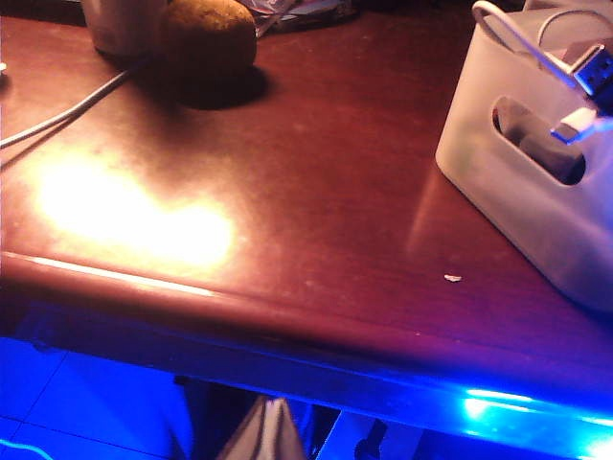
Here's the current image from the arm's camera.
Give the two-axis move, ignoring depth, that centers the gripper on the kiwi at (206, 43). Tell me briefly.
Answer: Jog 7.0 cm to the left and 4.6 cm up.
How far sideways must you move the gripper to be aligned with the translucent box at (536, 183)? Tell me briefly.
Answer: It's 11.3 cm to the right.
In the direction the gripper is pointing, how far off is the translucent box at (536, 183)? Tell me briefly.
Answer: Around 12.8 cm forward.
find the forward offset of the kiwi at (206, 43) from the fingertips along the gripper's axis
Tell me briefly.
Answer: Approximately 27.0 cm.
